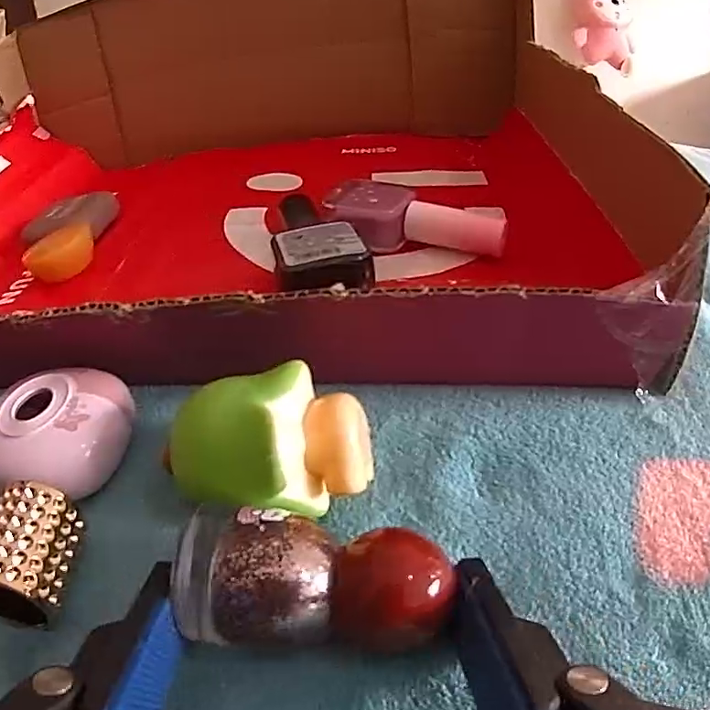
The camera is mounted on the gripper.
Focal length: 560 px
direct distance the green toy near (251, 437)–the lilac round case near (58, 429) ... 2.4 in
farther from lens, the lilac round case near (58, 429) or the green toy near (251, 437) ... The lilac round case
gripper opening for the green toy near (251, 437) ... 1.8 in
